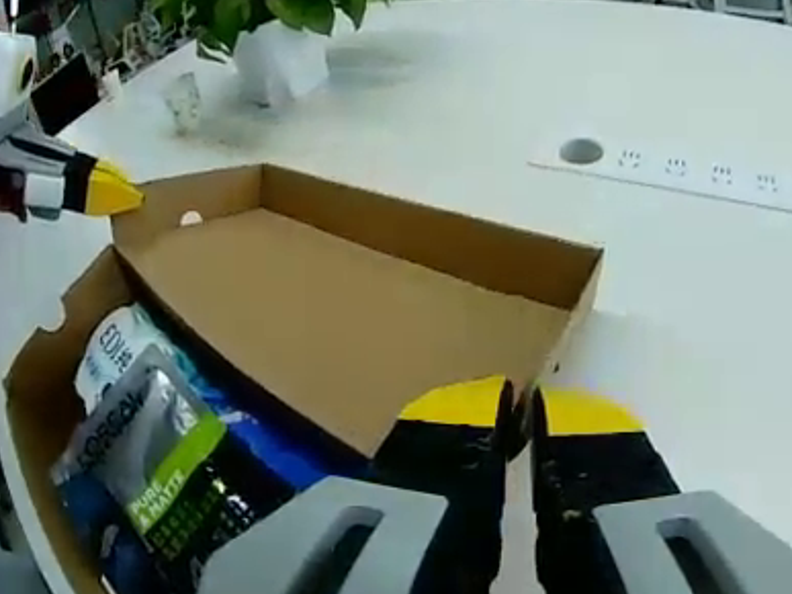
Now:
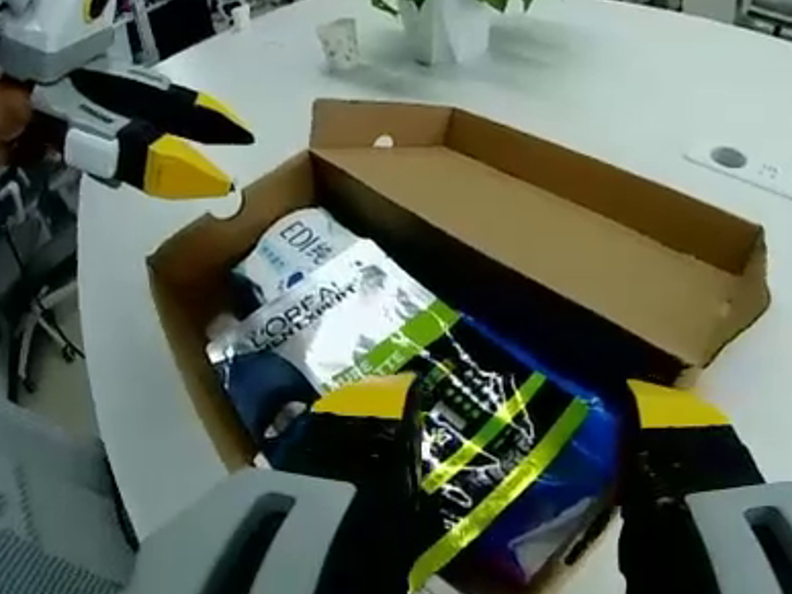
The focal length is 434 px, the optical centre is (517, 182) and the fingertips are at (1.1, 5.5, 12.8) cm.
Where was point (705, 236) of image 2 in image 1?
[534, 271]
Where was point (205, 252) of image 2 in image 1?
[47, 366]
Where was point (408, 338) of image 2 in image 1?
[186, 454]
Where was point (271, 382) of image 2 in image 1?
[94, 504]
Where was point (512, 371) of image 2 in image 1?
[276, 493]
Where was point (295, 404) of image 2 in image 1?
[111, 528]
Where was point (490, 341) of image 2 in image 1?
[257, 457]
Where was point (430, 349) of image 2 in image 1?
[208, 464]
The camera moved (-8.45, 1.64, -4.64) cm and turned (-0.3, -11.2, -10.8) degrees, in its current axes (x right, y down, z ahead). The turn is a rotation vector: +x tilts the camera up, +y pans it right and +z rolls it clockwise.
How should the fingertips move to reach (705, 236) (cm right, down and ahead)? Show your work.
Same point in image 1: (534, 271)
Lens distortion: too large to triangulate
Estimated depth ~ 28.6 cm
Right of the camera ~ 13.3 cm
Down from the camera ~ 3.9 cm
Offset = (right, down, depth) - fingertips = (13.3, 3.9, 28.6) - (1.1, 5.5, 12.8) = (12.2, -1.6, 15.8) cm
Between the fingers? no
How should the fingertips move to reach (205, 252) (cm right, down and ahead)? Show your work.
Same point in image 1: (47, 366)
Lens distortion: too large to triangulate
Estimated depth ~ 24.3 cm
Right of the camera ~ -21.8 cm
Down from the camera ~ 4.9 cm
Offset = (right, down, depth) - fingertips = (-21.8, 4.9, 24.3) - (1.1, 5.5, 12.8) = (-22.9, -0.6, 11.5) cm
Between the fingers? no
